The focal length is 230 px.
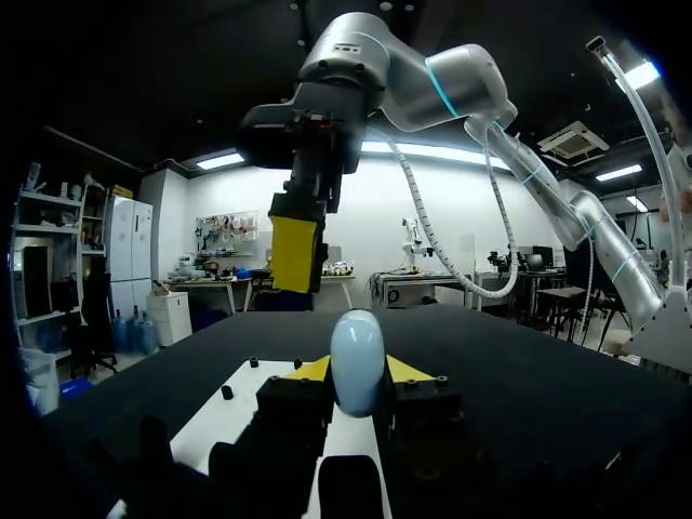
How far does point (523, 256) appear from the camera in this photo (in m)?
2.67

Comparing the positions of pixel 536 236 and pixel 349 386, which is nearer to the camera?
pixel 349 386

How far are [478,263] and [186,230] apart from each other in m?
4.72

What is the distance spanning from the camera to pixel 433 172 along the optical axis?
10.465ft

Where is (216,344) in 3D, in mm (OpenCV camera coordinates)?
(-265, 132, 341)

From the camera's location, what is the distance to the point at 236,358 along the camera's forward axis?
0.29 m

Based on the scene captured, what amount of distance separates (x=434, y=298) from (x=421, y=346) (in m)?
2.88

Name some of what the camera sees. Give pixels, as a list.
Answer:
- case (357, 344)

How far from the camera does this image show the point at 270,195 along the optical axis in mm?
3025

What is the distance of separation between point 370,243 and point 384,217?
0.42 meters

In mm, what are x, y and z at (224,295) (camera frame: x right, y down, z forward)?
(-1964, 334, 2823)

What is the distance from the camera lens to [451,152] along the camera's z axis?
9.171ft

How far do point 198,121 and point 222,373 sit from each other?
3900 millimetres

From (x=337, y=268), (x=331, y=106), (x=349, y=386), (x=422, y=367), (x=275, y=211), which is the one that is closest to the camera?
(x=349, y=386)

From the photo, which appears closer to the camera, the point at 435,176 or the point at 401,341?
the point at 401,341

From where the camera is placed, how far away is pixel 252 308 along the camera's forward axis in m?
2.58

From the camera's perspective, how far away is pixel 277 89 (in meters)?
2.15

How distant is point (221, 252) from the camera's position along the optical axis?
2923mm
